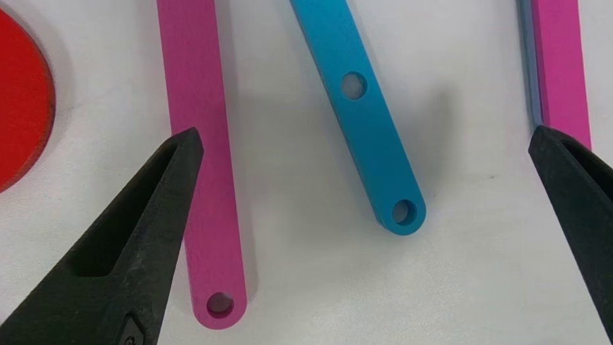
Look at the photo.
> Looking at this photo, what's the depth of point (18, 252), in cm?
Roughly 13.9 cm.
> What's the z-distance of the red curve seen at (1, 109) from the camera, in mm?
Depth: 132 mm.
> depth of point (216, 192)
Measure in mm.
It's roughly 142 mm from the lens.
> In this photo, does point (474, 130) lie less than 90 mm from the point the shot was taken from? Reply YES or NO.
NO
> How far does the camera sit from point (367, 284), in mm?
The depth is 161 mm.
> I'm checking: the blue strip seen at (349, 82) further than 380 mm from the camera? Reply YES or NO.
NO
